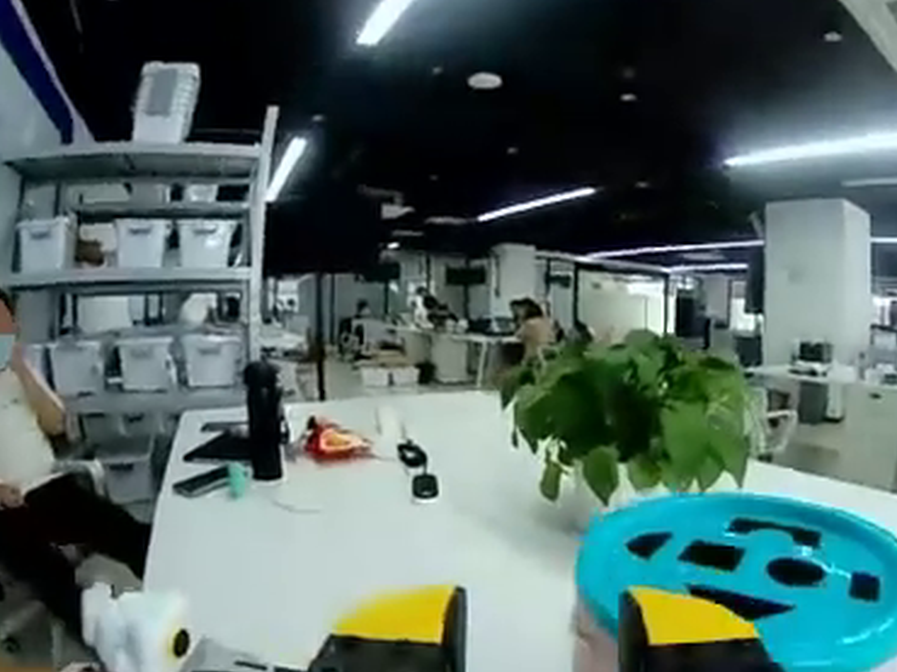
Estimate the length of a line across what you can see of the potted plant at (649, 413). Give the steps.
True size ~ 33.9 cm
Edge pixels: (513, 436), (750, 397)
Apparent size = sqrt((750 - 513)**2 + (436 - 397)**2) = 240 px
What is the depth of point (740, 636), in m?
0.08
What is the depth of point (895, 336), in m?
4.32
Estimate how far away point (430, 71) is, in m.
3.02
